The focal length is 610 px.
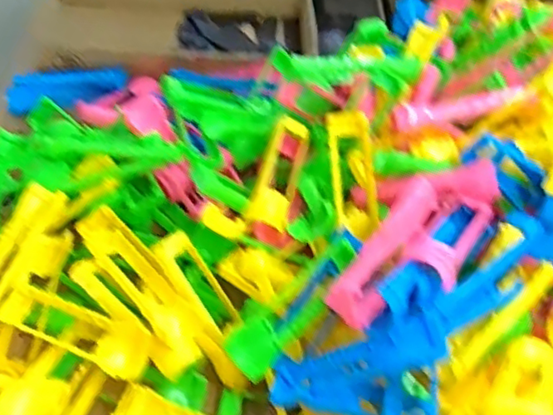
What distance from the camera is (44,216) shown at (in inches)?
26.05

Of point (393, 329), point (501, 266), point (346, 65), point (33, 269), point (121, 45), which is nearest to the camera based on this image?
point (393, 329)

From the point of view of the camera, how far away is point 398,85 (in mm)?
687

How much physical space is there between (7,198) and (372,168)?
42.9 cm

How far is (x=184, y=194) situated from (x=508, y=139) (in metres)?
0.37

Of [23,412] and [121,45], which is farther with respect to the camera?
[121,45]

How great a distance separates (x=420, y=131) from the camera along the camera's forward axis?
2.378ft

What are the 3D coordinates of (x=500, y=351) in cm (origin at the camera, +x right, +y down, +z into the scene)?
(19.9, 12.8, 54.2)

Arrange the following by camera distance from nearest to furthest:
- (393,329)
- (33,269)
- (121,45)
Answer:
1. (393,329)
2. (33,269)
3. (121,45)

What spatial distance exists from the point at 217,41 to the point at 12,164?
45.4 cm

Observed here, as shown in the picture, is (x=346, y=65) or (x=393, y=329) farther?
(x=346, y=65)

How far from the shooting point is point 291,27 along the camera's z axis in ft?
3.62

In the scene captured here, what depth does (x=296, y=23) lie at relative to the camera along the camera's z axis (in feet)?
3.62

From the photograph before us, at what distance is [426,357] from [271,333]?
148mm

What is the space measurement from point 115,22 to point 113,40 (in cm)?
2.9

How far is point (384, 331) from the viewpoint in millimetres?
515

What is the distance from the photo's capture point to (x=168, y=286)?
633 millimetres

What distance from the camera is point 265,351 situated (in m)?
0.56

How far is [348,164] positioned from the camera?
687 millimetres

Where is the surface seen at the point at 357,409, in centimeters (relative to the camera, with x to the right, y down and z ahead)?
(6.8, 17.0, 50.9)

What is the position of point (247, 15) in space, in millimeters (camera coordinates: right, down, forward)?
(-52, -338, 1090)

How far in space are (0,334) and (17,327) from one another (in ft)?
0.06

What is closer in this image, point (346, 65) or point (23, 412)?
point (23, 412)
